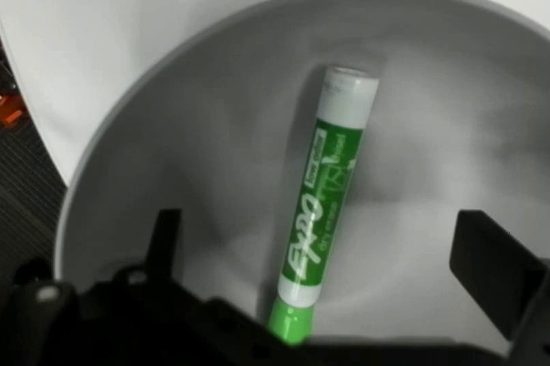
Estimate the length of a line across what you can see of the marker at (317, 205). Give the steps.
Physical size ~ 1.6 cm
Opposite edges: (297, 200), (340, 211)
Size in pixels = sqrt((340 - 297)**2 + (211 - 200)**2) = 44 px
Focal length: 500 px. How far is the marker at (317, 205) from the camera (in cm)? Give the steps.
Depth = focal length * physical size / size in pixels = 500 * 1.6 / 44 = 18.2 cm
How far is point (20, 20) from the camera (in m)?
0.183
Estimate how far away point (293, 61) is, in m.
0.171
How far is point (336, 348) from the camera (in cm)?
9.5
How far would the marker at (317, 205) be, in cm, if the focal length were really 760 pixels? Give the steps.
Depth = focal length * physical size / size in pixels = 760 * 1.6 / 44 = 27.6 cm
